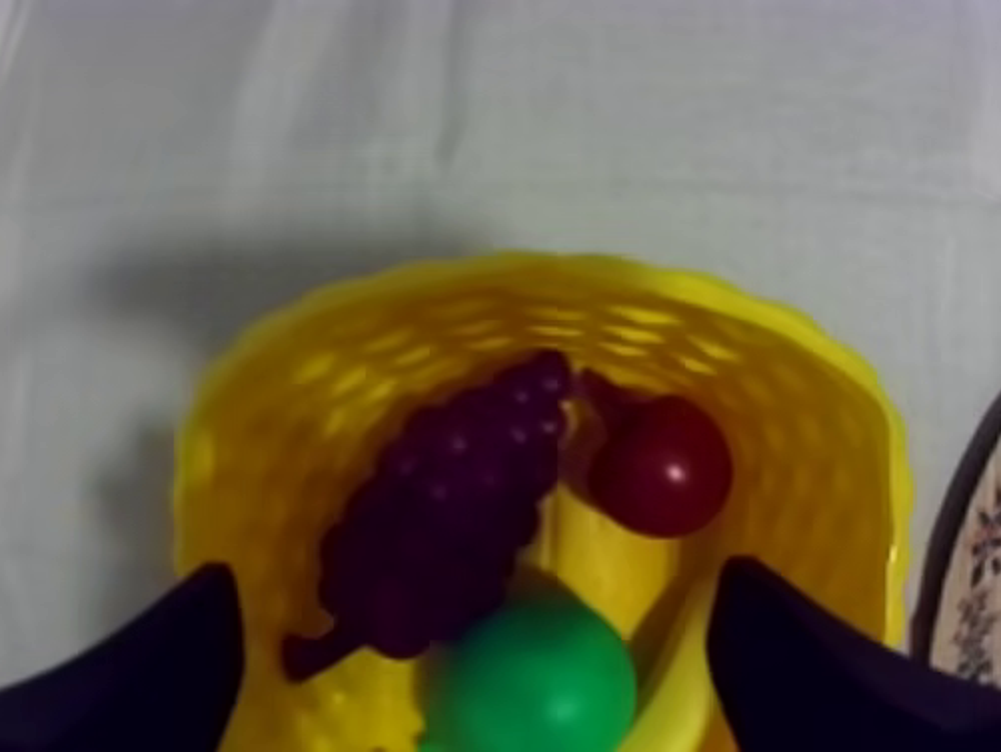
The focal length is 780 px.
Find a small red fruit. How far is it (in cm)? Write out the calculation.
Pixel: (660, 465)
Endpoints: (630, 528), (667, 397)
Apparent size = sqrt((667 - 630)^2 + (528 - 397)^2) = 136 px
True size: about 4.6 cm
Depth = focal length * true size / apparent size = 780 * 4.6 / 136 = 26.4 cm
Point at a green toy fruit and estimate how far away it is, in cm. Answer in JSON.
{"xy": [530, 677], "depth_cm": 23.6}
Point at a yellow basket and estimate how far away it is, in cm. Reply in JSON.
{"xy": [388, 331], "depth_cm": 22.0}
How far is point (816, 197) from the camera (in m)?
0.289
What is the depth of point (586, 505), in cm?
27.8
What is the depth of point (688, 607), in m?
0.264
